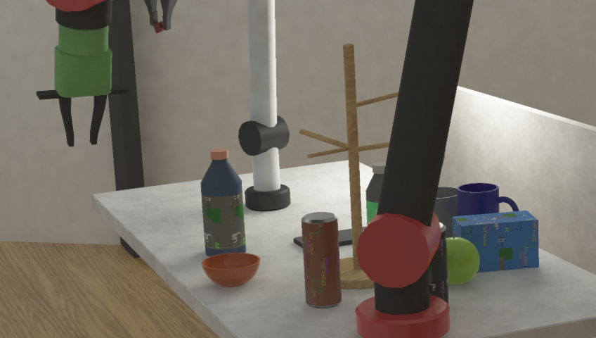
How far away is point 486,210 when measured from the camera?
2.282 m

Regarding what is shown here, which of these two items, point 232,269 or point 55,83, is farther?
point 232,269

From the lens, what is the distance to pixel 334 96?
513.0 centimetres

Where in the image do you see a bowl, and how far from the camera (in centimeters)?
[231,268], 223.3 centimeters

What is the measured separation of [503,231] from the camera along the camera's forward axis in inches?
85.72

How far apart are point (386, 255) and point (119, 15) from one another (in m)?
3.411

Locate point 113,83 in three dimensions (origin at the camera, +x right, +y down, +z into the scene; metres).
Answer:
(-0.690, -0.320, 5.269)

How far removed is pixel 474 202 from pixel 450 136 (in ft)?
2.447

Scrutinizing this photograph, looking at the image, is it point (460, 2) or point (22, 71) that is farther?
point (22, 71)

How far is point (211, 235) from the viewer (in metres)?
2.343

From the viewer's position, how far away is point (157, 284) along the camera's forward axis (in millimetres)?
4982

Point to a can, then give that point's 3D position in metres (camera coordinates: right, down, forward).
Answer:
(321, 260), at (0.034, 0.132, 2.037)

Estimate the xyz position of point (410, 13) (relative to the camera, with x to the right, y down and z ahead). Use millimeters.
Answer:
(396, -550, 4979)

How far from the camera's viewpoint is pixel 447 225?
2.354m

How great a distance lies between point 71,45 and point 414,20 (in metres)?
0.466

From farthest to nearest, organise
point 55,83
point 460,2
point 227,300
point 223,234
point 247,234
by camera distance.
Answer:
point 247,234 > point 223,234 > point 227,300 > point 55,83 > point 460,2

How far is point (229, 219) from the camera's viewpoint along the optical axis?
7.651 feet

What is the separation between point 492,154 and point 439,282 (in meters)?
0.880

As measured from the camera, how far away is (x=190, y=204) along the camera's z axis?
2.720 metres
